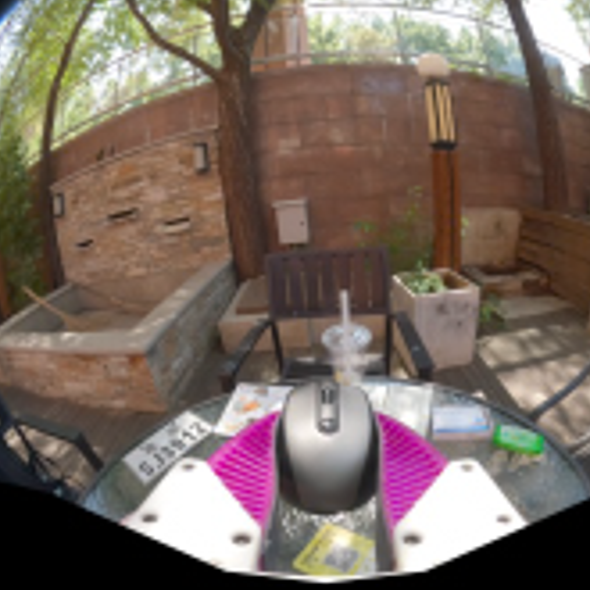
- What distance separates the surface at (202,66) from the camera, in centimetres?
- ~231.7 centimetres
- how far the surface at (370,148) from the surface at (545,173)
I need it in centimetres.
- ~196.3 centimetres
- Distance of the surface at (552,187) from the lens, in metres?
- ~2.259 metres
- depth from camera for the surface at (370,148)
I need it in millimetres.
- ~3024 millimetres
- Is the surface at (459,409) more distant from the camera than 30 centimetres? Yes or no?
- yes
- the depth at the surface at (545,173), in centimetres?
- ~228.0 centimetres
